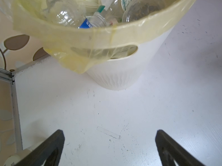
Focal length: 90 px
How far away from the fingertips is the small white cylinder at pixel (19, 156)? Answer: 0.300 meters
